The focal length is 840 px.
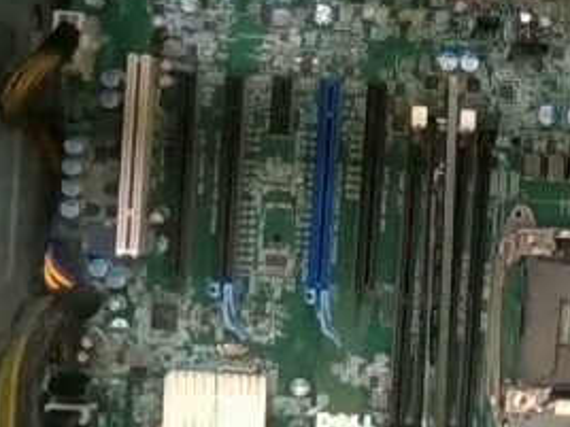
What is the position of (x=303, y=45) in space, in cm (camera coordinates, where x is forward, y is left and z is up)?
(36.8, -0.9, 7.4)

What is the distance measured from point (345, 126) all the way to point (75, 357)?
155 millimetres

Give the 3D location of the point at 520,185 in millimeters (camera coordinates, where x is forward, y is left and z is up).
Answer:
(362, -104, 12)

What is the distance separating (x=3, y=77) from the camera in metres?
0.326

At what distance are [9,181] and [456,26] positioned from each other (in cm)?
19.7

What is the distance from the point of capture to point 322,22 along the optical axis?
367mm

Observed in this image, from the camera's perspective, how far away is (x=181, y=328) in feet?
1.227

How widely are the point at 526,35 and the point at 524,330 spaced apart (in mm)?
130

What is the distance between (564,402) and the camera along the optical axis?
362 millimetres

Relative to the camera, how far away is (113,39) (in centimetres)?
37.2

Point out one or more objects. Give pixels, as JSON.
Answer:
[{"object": "ram", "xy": [451, 258]}]

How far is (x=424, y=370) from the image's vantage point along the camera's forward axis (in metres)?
0.365

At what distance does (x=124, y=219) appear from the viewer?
14.26 inches

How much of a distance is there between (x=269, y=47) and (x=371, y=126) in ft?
0.186

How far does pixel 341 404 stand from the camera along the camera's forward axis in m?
0.370
